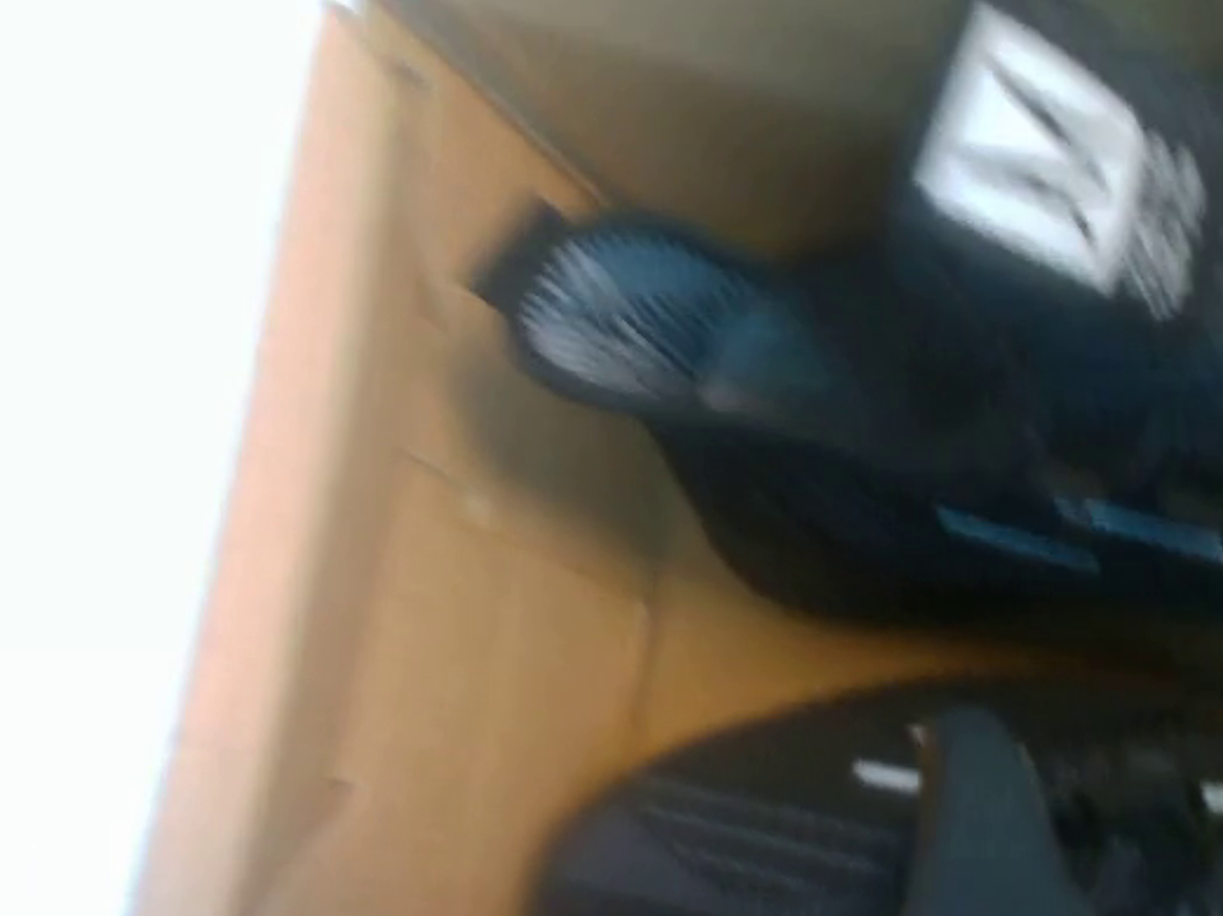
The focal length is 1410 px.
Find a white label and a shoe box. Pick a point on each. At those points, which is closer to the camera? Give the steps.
White label: at (1031, 156), depth: about 19.8 cm
Shoe box: at (473, 609), depth: about 29.0 cm
Compare the depths: 19.8 < 29.0
Closer: white label
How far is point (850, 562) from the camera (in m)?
0.29
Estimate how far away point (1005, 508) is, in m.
0.25
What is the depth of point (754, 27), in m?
0.26
